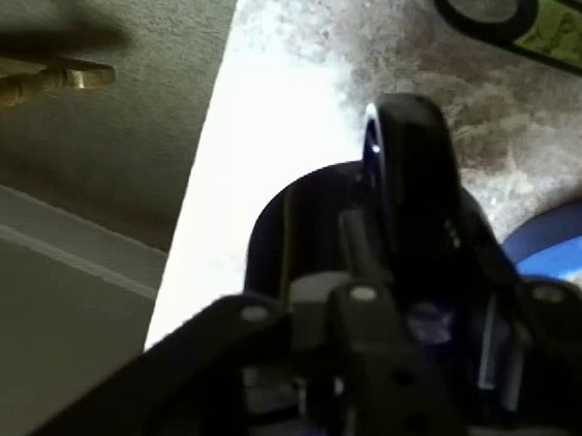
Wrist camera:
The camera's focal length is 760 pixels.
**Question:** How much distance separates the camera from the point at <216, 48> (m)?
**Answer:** 0.906 metres

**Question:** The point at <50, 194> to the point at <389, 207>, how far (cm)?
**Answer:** 100.3 centimetres

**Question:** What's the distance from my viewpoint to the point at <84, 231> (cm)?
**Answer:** 108.7 centimetres

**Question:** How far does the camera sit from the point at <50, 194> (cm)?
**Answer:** 109.4 centimetres

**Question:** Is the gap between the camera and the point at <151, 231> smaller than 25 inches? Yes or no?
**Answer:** no

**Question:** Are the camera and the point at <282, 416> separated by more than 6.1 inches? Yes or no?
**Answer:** no

